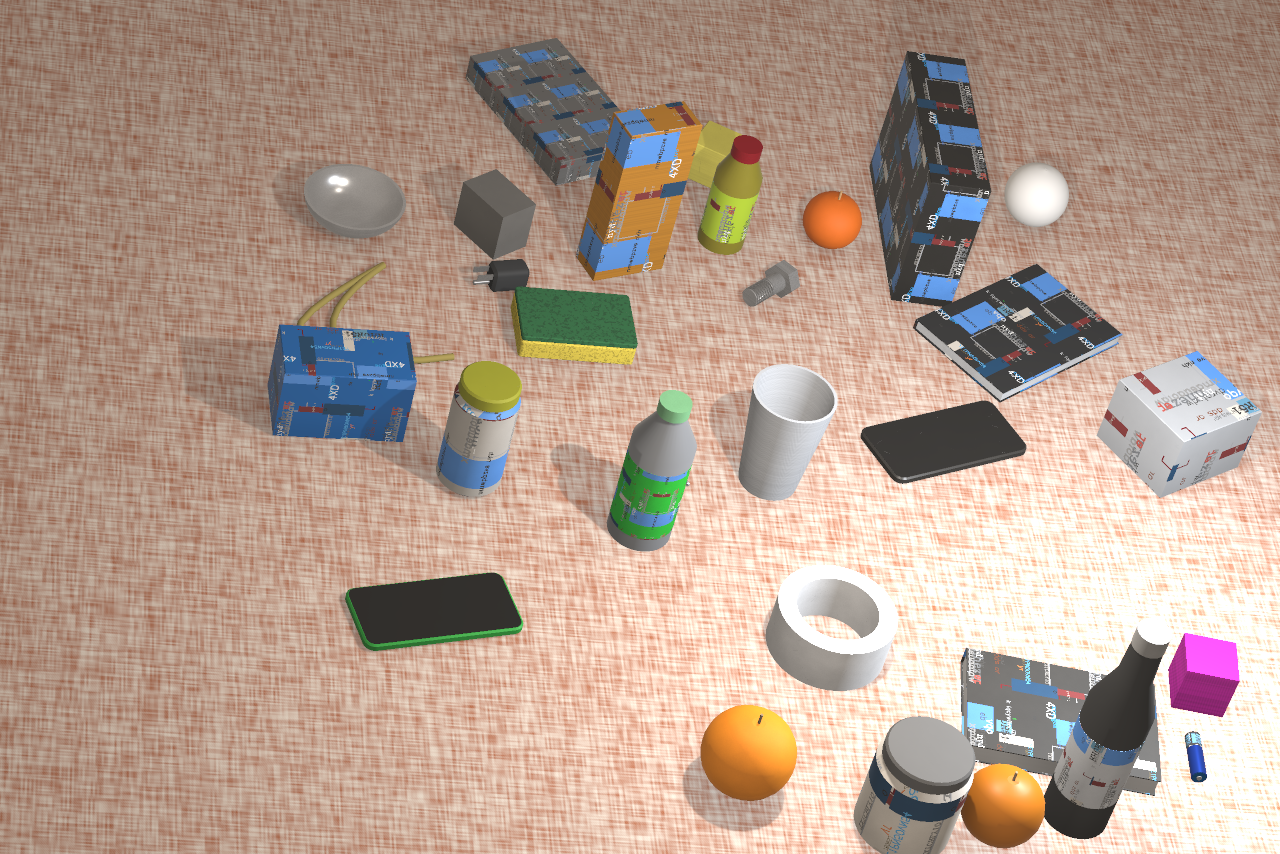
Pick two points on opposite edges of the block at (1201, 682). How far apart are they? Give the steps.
True size: about 6.7 cm
Edge pixels: (1196, 711), (1211, 638)
Size in pixels = sqrt((1211 - 1196)^2 + (711 - 638)^2) = 75 px
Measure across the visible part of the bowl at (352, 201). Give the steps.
True size: about 9.8 cm
Edge pixels: (305, 201), (405, 201)
Size in pixels = 405 - 305 = 100 px
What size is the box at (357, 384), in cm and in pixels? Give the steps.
True size: about 13.4 cm
Edge pixels: (268, 379), (414, 388)
Size in pixels = sqrt((414 - 268)^2 + (388 - 379)^2) = 146 px
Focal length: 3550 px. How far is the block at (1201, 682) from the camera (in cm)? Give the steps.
Depth = focal length * true size / size in pixels = 3550 * 6.7 / 75 = 317.1 cm
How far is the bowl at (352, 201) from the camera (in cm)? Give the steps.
Depth = focal length * true size / size in pixels = 3550 * 9.8 / 100 = 347.9 cm
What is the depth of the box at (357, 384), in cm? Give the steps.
Depth = focal length * true size / size in pixels = 3550 * 13.4 / 146 = 325.8 cm
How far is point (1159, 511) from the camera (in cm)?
343.1
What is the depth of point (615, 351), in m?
3.406
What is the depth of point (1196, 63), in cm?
401.6
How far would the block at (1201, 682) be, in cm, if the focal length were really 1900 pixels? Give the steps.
Depth = focal length * true size / size in pixels = 1900 * 6.7 / 75 = 169.7 cm
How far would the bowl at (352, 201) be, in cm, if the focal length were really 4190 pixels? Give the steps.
Depth = focal length * true size / size in pixels = 4190 * 9.8 / 100 = 410.6 cm
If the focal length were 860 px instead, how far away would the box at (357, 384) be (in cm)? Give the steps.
Depth = focal length * true size / size in pixels = 860 * 13.4 / 146 = 78.9 cm
